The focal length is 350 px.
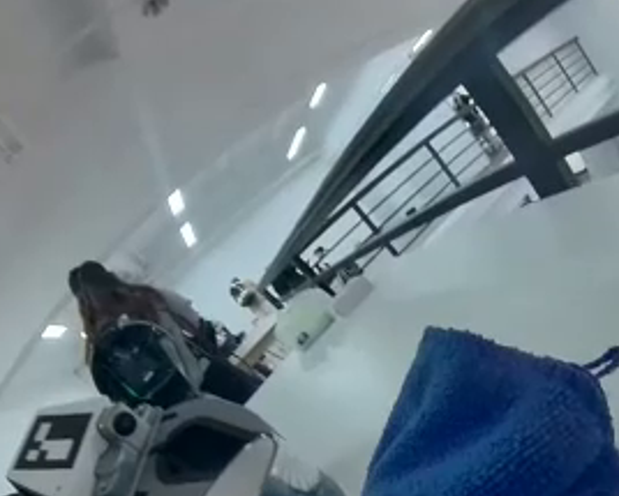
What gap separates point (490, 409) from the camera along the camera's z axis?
0.236ft

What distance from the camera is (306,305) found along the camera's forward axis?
73.5 centimetres

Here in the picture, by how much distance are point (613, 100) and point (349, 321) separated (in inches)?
248.23

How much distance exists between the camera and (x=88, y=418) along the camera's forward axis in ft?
0.713

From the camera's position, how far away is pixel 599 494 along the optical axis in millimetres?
48

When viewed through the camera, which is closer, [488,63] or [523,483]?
[523,483]

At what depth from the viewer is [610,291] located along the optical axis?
181 mm

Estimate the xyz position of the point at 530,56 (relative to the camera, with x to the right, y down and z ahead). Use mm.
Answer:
(3239, -3327, 4915)

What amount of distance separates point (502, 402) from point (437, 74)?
568mm

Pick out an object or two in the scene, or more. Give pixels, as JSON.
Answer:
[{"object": "cloth", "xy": [453, 494]}]

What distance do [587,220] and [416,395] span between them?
0.308 m

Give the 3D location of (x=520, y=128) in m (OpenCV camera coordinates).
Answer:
(0.296, -0.196, 0.470)

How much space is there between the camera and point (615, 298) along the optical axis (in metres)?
0.171

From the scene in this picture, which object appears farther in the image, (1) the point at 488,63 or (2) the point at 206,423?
(1) the point at 488,63

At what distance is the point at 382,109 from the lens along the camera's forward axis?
68.4cm

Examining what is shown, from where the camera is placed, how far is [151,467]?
0.201m

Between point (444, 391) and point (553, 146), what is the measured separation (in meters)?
0.515

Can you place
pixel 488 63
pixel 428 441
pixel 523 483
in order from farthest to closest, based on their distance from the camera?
pixel 488 63 → pixel 428 441 → pixel 523 483
